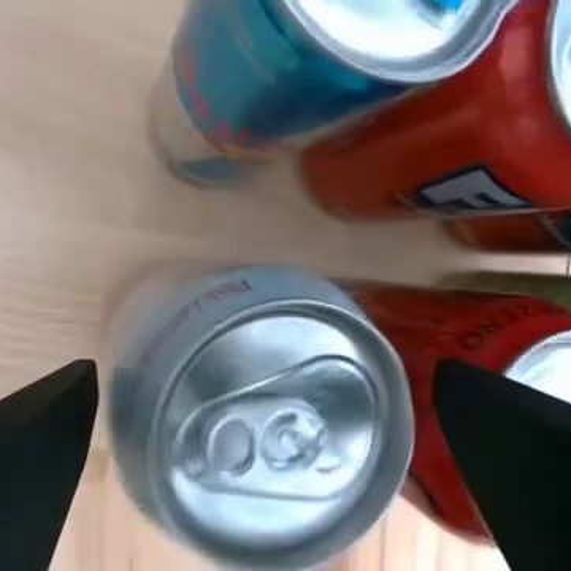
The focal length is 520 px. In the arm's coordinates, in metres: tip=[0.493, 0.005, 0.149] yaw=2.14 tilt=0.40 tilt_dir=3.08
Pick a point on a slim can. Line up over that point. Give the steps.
Slim can: pixel (264, 411)
Going straight down, the gripper lands at: (273, 375)
Error right in the image ≈ -0.005 m
Error up in the image ≈ -0.005 m
Image right, in the arm's axes = (cos(yaw), sin(yaw)) = (cos(2.14), sin(2.14)) = (-0.539, 0.842)
Image up, in the arm's axes = (-sin(yaw), cos(yaw)) = (-0.842, -0.539)
Move = error right × image right + error up × image up = -0.005 × (-0.539, 0.842) + (-0.005) × (-0.842, -0.539) = (0.007, -0.002) m
New position = tip + move = (0.493, 0.005) + (0.007, -0.002) = (0.500, 0.003) m
Length of the move = √(0.007² + (-0.002)²) = 0.007 m
Lined up already (within 0.02 m)? 0.007 < 0.02, so yes
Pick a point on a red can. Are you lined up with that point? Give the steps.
Red can: pixel (560, 124)
Going straight down, the gripper lands at: (273, 375)
Error right in the image ≈ 0.063 m
Error up in the image ≈ 0.054 m
Image right, in the arm's axes = (cos(yaw), sin(yaw)) = (cos(2.14), sin(2.14)) = (-0.539, 0.842)
Image up, in the arm's axes = (-sin(yaw), cos(yaw)) = (-0.842, -0.539)
Move = error right × image right + error up × image up = 0.063 × (-0.539, 0.842) + 0.054 × (-0.842, -0.539) = (-0.079, 0.024) m
New position = tip + move = (0.493, 0.005) + (-0.079, 0.024) = (0.414, 0.029) m
Length of the move = √((-0.079)² + 0.024²) = 0.083 m
Lined up (within 0.02 m)? 0.083 ≥ 0.02, so no
